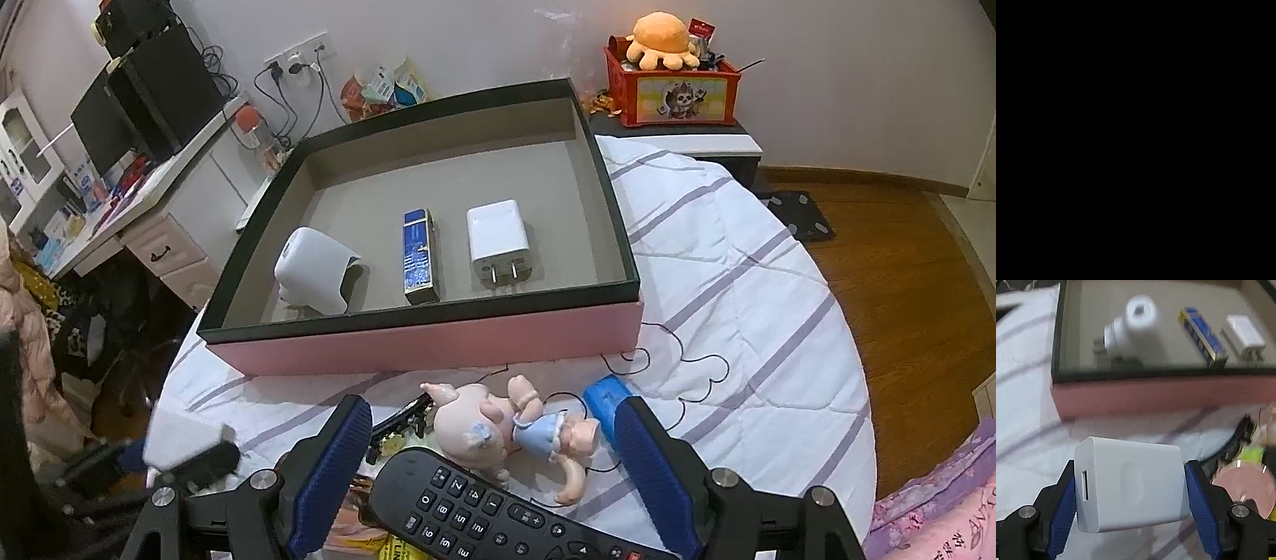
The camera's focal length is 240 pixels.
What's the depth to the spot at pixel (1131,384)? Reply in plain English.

About 16.3 cm.

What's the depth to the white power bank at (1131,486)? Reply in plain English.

About 9.8 cm.

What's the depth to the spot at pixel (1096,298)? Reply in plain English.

About 26.5 cm.

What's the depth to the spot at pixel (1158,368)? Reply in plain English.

About 15.7 cm.

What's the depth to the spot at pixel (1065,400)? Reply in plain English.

About 16.8 cm.

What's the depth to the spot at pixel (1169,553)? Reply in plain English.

About 15.2 cm.

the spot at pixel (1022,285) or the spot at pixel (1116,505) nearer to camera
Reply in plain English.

Closer: the spot at pixel (1116,505)

